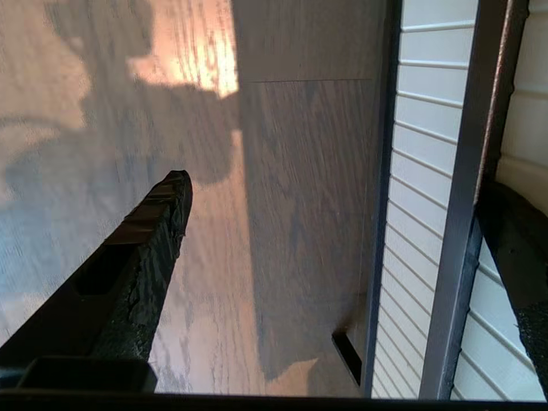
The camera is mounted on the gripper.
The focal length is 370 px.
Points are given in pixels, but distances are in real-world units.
### Work out how far point column 88, row 140 is from point column 398, row 297. A rough figure will do.
30 cm

### I'm wondering how far point column 196, row 64 is from point column 399, row 142. A rough figure will do.
19 cm

### How far off is point column 88, row 140 from whoever took this picture? A rough figure will do.
34 cm

### Depth of point column 196, row 64 from the viewer? A rough figure will do.
33 cm

### Find the distance between point column 276, row 350 and point column 35, row 193. A rough figure will do.
33 cm

